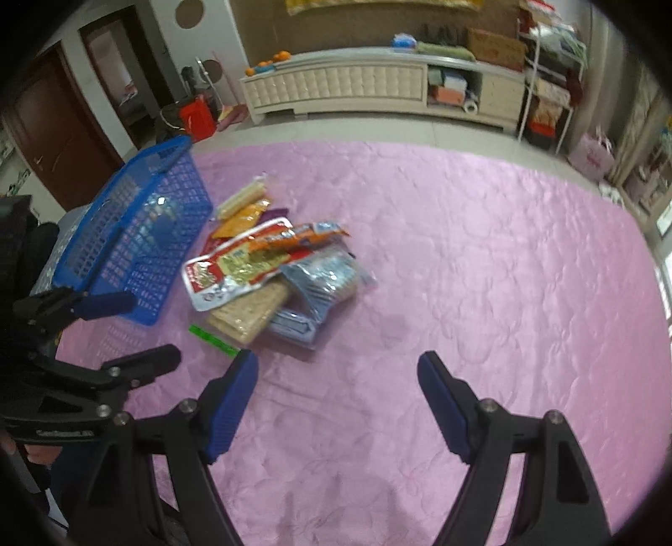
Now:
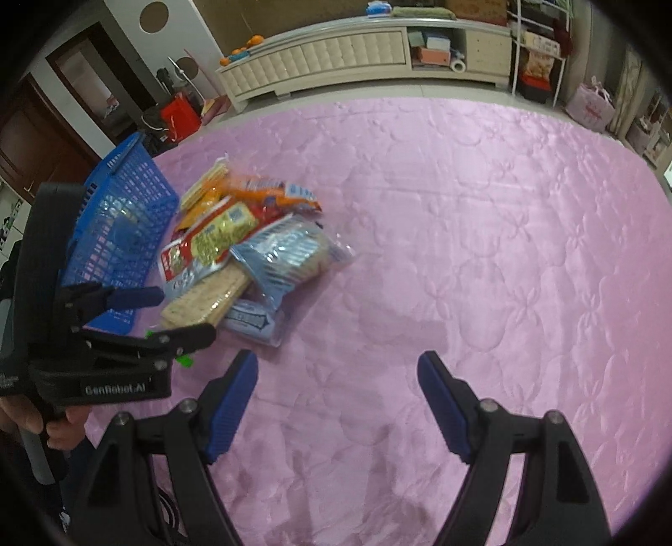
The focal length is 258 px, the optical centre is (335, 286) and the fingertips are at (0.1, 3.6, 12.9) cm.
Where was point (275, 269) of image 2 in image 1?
[320, 288]
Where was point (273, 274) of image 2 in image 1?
[317, 292]
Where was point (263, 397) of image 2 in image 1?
[296, 391]
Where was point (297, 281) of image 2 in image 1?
[338, 299]
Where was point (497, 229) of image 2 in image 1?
[491, 273]
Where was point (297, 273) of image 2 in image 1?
[339, 293]
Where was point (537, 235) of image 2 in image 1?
[522, 279]
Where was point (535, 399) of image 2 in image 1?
[512, 404]
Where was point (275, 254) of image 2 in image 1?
[321, 275]
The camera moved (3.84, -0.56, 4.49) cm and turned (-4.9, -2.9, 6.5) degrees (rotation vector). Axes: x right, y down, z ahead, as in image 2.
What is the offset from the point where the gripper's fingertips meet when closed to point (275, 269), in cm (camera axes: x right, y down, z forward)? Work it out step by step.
In image 1: (320, 288)
Lens distortion: small
With the camera's turn undone = (320, 288) rotated by (4.9, 2.9, -6.5) degrees = (332, 267)
Disparity in x = 332 - 275 = 57 px
Pixels from centre = 332 - 335 = -3 px
Depth = (focal length * move right - pixels from centre * move ahead) / disparity = (258 * 3.84 - (-3) * 4.49) / 57 = (990.72 - (-13.47)) / 57 = 1004.19 / 57 = 17.6 cm
Right of the camera = (x - centre x) * depth / focal length = (275 - 335) * 17.6 / 258 = -4.1 cm
Down from the camera = (y - centre y) * depth / focal length = (269 - 286) * 17.6 / 258 = -1.2 cm
From the fingertips = (right, down, depth) - fingertips = (-4.1, -1.2, 17.6) - (0.1, 3.6, 12.9) = (-4.2, -4.8, 4.7) cm
Would the fingertips close on that exact spot? no
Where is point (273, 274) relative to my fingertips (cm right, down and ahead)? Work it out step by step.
In image 1: (317, 292)
Lens distortion: small
With the camera's turn undone = (317, 292) rotated by (4.9, 2.9, -6.5) degrees = (330, 271)
Disparity in x = 330 - 273 = 57 px
Pixels from centre = 330 - 335 = -5 px
Depth = (focal length * move right - pixels from centre * move ahead) / disparity = (258 * 3.84 - (-5) * 4.49) / 57 = (990.72 - (-22.45)) / 57 = 1013.17 / 57 = 17.8 cm
Right of the camera = (x - centre x) * depth / focal length = (273 - 335) * 17.8 / 258 = -4.3 cm
Down from the camera = (y - centre y) * depth / focal length = (274 - 286) * 17.8 / 258 = -0.8 cm
From the fingertips = (right, down, depth) - fingertips = (-4.3, -0.8, 17.8) - (0.1, 3.6, 12.9) = (-4.4, -4.4, 4.9) cm
Would the fingertips close on that exact spot? no
